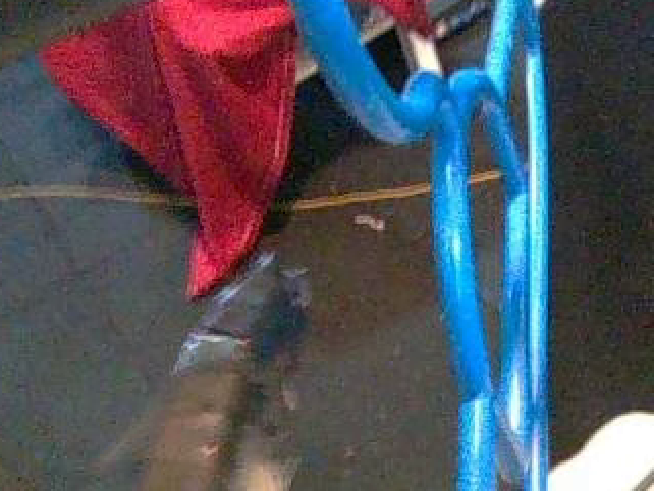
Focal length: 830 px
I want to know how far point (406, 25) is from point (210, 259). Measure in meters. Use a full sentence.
The actual distance between point (406, 25) and point (210, 259) is close to 0.458 m.
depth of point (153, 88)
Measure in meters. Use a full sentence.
The z-distance from the camera to point (153, 88) is 1.267 m.
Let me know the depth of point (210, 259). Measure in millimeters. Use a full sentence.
Seen from the camera, point (210, 259) lies at a depth of 1278 mm.
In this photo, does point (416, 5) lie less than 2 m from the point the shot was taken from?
yep
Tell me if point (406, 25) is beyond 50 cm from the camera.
yep
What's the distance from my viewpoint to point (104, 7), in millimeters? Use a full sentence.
Looking through the camera, point (104, 7) is about 115 mm away.
